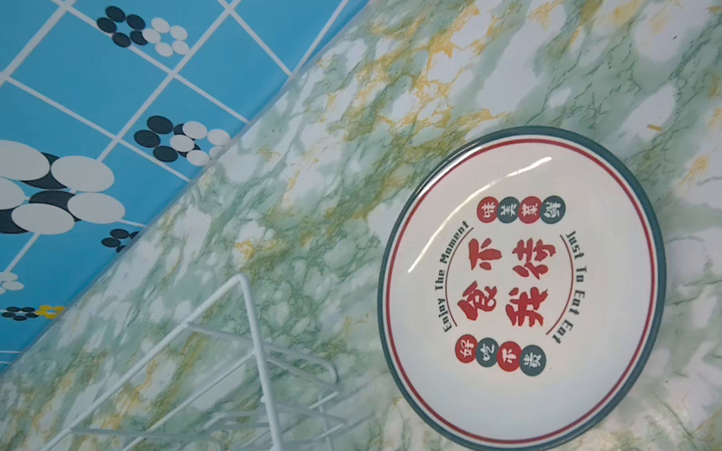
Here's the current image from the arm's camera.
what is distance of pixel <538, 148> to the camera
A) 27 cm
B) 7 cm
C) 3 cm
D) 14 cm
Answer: A)
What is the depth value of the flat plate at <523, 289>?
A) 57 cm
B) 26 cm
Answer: B)
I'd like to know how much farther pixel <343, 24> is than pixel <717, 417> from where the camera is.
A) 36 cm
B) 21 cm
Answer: A)
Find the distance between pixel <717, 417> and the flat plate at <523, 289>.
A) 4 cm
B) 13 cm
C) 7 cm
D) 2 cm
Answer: B)
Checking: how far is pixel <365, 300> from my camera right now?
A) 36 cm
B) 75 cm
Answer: A)
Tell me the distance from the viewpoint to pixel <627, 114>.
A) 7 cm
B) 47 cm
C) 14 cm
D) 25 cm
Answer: D)
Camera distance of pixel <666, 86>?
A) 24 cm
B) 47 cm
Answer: A)
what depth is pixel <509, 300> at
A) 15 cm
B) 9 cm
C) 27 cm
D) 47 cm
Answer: C)
